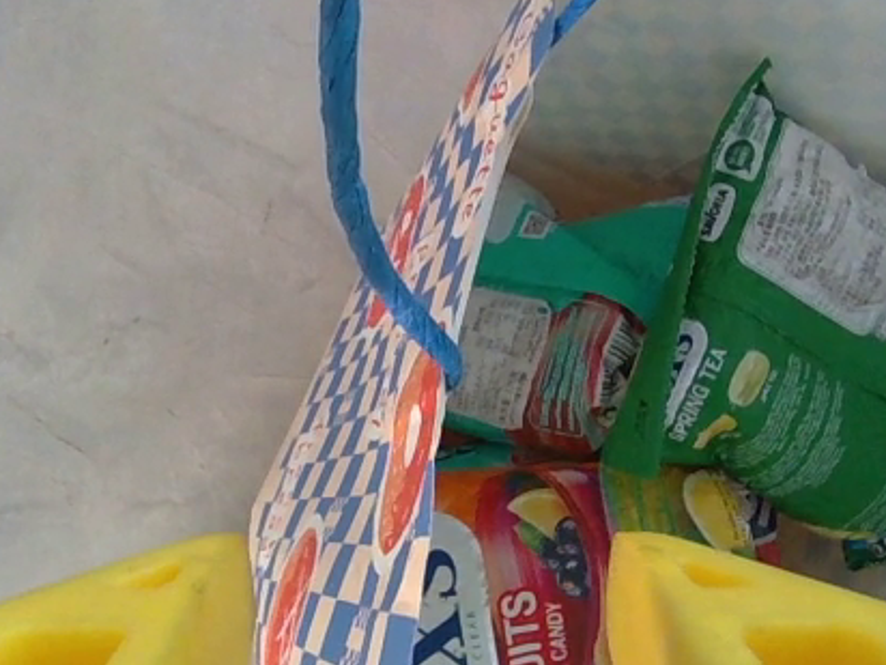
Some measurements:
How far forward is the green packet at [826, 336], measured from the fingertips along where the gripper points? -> 16.6 cm
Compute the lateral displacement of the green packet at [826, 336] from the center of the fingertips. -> 13.1 cm right
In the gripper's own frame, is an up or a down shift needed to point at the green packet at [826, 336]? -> down
